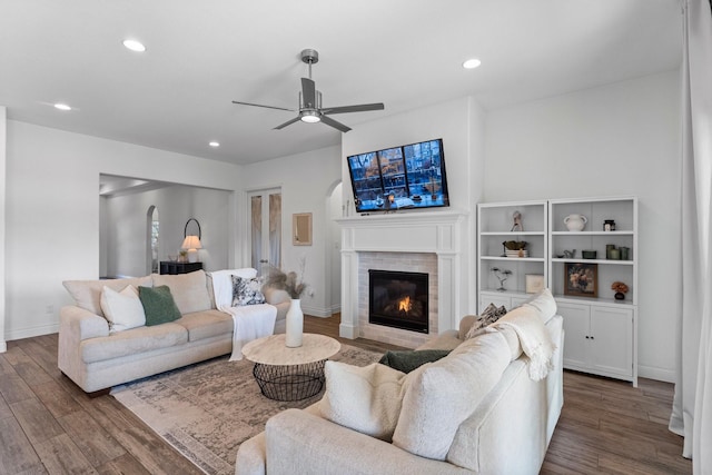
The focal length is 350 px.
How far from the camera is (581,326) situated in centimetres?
342

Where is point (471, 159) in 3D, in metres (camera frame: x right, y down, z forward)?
(1.28, -0.87, 3.89)

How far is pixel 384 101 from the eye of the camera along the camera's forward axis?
391 cm

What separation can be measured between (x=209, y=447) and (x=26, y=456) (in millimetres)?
1092

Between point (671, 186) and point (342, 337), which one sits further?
point (342, 337)

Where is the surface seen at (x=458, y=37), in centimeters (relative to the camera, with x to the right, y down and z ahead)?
(79, -153, 267)

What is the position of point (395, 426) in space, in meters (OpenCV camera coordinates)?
(0.14, 0.69, 1.27)

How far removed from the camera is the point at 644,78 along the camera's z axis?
3383 mm

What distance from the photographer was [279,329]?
4.53m

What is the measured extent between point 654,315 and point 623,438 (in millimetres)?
1550

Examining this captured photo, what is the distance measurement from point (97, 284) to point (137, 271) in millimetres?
7317

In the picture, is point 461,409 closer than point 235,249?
Yes

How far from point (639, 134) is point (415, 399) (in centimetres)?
377

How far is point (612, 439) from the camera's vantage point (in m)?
2.36

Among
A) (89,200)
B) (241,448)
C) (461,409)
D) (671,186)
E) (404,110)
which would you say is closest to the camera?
(461,409)

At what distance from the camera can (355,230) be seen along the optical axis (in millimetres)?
4660

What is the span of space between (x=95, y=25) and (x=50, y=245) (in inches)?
147

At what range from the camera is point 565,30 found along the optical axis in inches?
103

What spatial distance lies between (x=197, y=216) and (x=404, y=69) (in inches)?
260

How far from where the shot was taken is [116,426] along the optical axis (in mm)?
2477

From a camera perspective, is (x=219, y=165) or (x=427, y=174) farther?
(x=219, y=165)

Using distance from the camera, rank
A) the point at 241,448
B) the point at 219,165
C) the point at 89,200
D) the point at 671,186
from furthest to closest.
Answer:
1. the point at 219,165
2. the point at 89,200
3. the point at 671,186
4. the point at 241,448

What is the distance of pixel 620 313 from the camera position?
3.25 m
